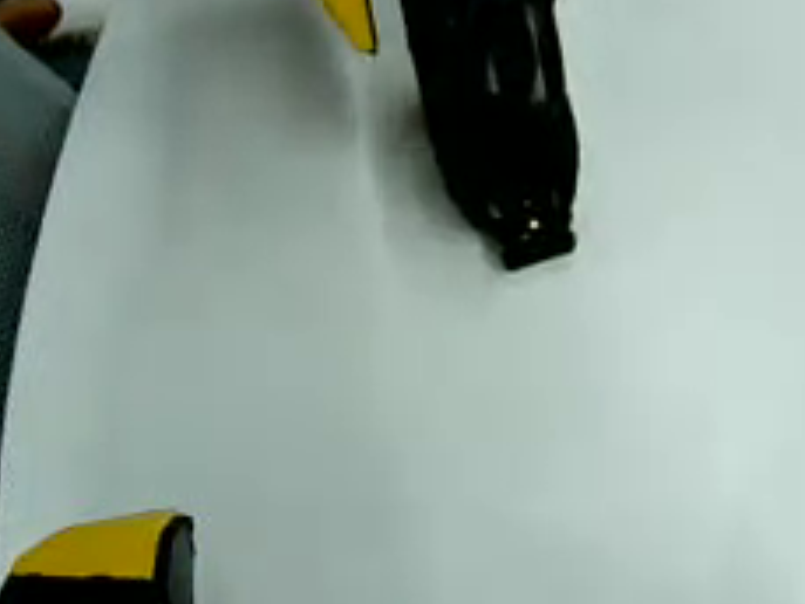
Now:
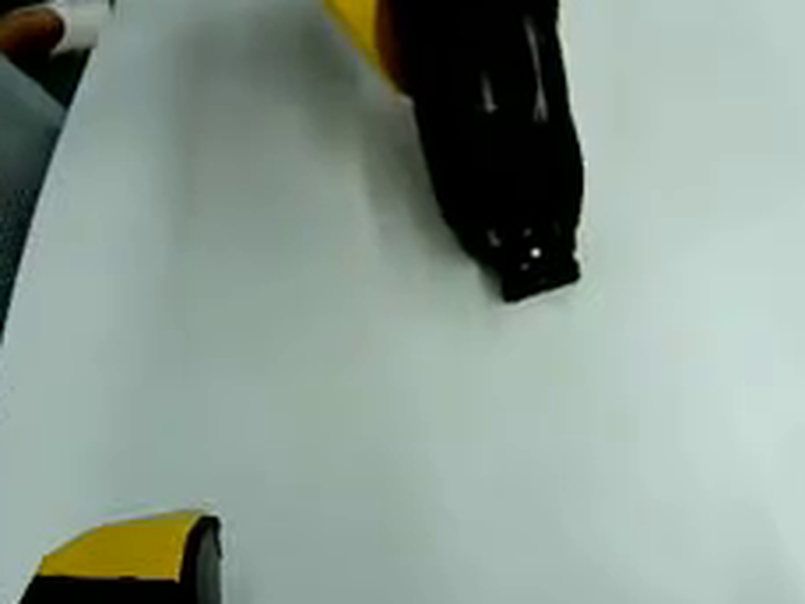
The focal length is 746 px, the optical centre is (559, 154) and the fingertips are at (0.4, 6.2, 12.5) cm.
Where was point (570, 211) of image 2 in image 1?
[566, 184]
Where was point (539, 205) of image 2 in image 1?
[537, 178]
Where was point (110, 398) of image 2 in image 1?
[127, 371]
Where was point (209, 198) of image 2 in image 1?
[215, 180]
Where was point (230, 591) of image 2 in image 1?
[204, 588]
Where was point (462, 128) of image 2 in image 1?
[467, 108]
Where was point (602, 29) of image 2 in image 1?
[598, 14]
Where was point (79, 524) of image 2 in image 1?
[52, 524]
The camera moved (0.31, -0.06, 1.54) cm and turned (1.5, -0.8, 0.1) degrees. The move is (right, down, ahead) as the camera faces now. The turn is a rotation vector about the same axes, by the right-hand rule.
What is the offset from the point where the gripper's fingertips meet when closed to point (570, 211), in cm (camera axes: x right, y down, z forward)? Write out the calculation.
Same point in image 1: (566, 184)
Lens distortion: small
Without the rotation = (566, 184) rotated by (-1.5, 0.8, -0.1) degrees = (577, 204)
Disparity in x = 577 - 570 = 7 px, too small to triangulate
Estimated depth ~ 21.4 cm
Right of the camera = (x - centre x) * depth / focal length = (570 - 559) * 21.4 / 746 = 0.3 cm
Down from the camera = (y - centre y) * depth / focal length = (211 - 154) * 21.4 / 746 = 1.6 cm
From the fingertips = (right, down, depth) - fingertips = (0.3, 1.6, 21.4) - (0.4, 6.2, 12.5) = (-0.1, -4.6, 8.9) cm
Between the fingers? no
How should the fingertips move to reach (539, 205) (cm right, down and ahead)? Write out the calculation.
Same point in image 1: (537, 178)
Lens distortion: small
Without the rotation = (537, 178) rotated by (-1.5, 0.8, -0.1) degrees = (547, 198)
Disparity in x = 547 - 539 = 8 px, too small to triangulate
Estimated depth ~ 21.0 cm
Right of the camera = (x - centre x) * depth / focal length = (539 - 559) * 21.0 / 746 = -0.6 cm
Down from the camera = (y - centre y) * depth / focal length = (205 - 154) * 21.0 / 746 = 1.4 cm
From the fingertips = (right, down, depth) - fingertips = (-0.6, 1.4, 21.0) - (0.4, 6.2, 12.5) = (-1.0, -4.8, 8.5) cm
Between the fingers? no
